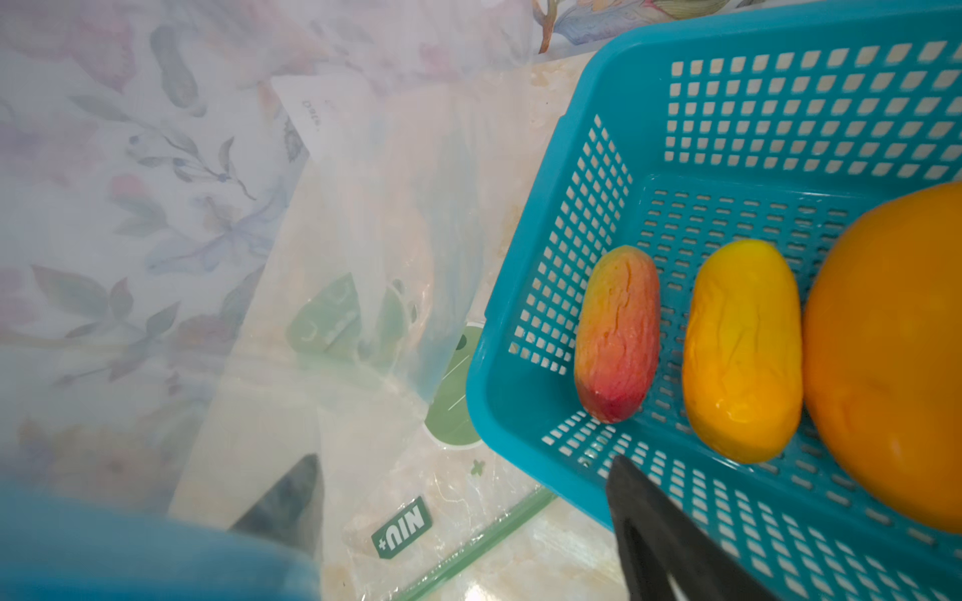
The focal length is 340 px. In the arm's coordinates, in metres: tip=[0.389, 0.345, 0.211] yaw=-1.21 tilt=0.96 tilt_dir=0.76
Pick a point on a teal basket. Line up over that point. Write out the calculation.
Teal basket: pixel (520, 333)
Going straight down, the gripper lands at: (559, 463)
Error right in the image: about -0.023 m
Error up in the image: about 0.069 m
Image right, in the arm's axes = (cos(yaw), sin(yaw)) = (cos(-1.21), sin(-1.21)) = (0.353, -0.936)
Image up, in the arm's axes = (-sin(yaw), cos(yaw)) = (0.936, 0.353)
Move = error right * image right + error up * image up = -0.023 * (0.353, -0.936) + 0.069 * (0.936, 0.353) = (0.056, 0.046) m
Target = tip + move = (0.389, 0.345) + (0.056, 0.046) = (0.445, 0.391) m
Length of the move = sqrt(0.056^2 + 0.046^2) = 0.072 m
Already lined up (within 0.02 m)? 0.072 >= 0.02, so no
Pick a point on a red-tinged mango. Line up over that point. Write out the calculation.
Red-tinged mango: pixel (616, 333)
Going straight down, the gripper lands at: (559, 463)
Error right in the image: about 0.031 m
Error up in the image: about 0.068 m
Image right, in the arm's axes = (cos(yaw), sin(yaw)) = (cos(-1.21), sin(-1.21)) = (0.353, -0.936)
Image up, in the arm's axes = (-sin(yaw), cos(yaw)) = (0.936, 0.353)
Move = error right * image right + error up * image up = 0.031 * (0.353, -0.936) + 0.068 * (0.936, 0.353) = (0.075, -0.005) m
Target = tip + move = (0.389, 0.345) + (0.075, -0.005) = (0.464, 0.340) m
Length of the move = sqrt(0.075^2 + (-0.005)^2) = 0.075 m
Already lined up (within 0.02 m)? 0.075 >= 0.02, so no
